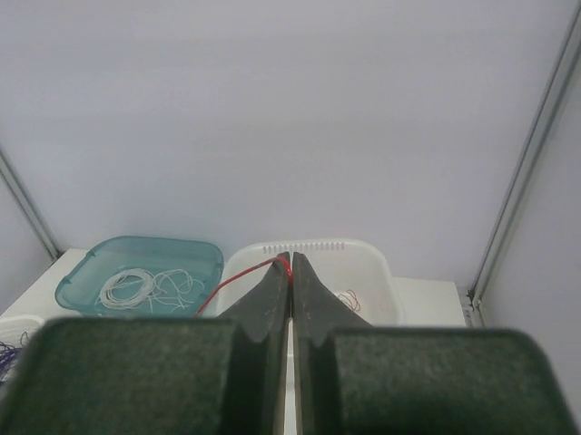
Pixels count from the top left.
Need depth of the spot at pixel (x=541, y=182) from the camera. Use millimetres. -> 636 mm
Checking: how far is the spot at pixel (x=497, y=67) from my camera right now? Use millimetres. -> 590 mm
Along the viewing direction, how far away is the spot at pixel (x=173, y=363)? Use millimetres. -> 32 mm
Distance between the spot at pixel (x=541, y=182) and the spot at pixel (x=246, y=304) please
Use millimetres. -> 722 mm
